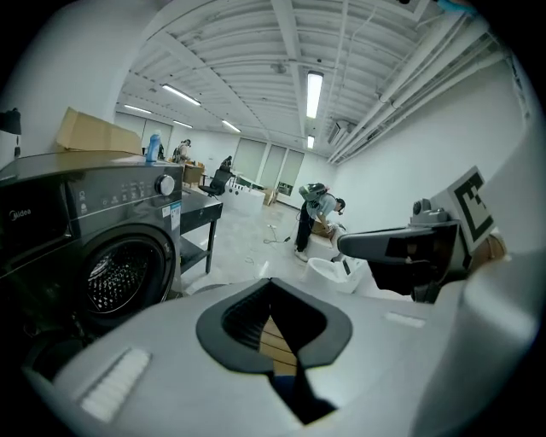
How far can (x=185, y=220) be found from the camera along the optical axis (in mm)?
690

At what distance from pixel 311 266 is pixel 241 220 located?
1.991m

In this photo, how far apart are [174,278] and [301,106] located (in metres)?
3.048

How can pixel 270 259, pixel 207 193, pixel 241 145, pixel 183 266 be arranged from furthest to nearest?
1. pixel 241 145
2. pixel 207 193
3. pixel 270 259
4. pixel 183 266

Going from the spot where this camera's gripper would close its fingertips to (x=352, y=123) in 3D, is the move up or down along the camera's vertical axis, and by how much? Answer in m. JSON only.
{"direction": "up", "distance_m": 2.093}

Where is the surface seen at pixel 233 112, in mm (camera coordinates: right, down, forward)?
(-1160, -3309, 3355)

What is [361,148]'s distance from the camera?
8.256 ft

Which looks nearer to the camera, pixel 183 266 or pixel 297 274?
pixel 183 266

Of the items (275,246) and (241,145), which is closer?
(275,246)

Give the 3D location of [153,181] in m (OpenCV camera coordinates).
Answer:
(-0.321, -0.096, 0.276)

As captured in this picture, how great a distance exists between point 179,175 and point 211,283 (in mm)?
1201

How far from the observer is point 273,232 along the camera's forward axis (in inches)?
112.29

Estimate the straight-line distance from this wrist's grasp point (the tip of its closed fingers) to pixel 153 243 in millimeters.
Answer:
476

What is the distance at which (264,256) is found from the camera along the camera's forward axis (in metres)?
1.954

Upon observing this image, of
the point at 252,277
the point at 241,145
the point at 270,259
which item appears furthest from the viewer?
the point at 241,145

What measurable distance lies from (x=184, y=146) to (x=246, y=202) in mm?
2678

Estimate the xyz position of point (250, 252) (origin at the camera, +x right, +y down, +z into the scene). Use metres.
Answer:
(-0.303, 0.562, 1.945)

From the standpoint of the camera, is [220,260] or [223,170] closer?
[220,260]

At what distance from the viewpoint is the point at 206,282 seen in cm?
118.2

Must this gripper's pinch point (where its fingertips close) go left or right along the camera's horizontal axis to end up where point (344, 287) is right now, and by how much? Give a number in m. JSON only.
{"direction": "right", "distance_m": 0.779}

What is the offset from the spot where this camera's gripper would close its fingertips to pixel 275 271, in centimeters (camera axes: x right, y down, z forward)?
(6.4, 71.8, 158.2)

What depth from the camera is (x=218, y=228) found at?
2289mm

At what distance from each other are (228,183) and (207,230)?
1.654 m

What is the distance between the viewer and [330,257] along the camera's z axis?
195.6 centimetres

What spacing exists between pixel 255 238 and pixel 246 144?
4.097 meters

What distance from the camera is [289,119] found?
10.161 ft

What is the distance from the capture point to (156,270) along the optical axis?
398 mm
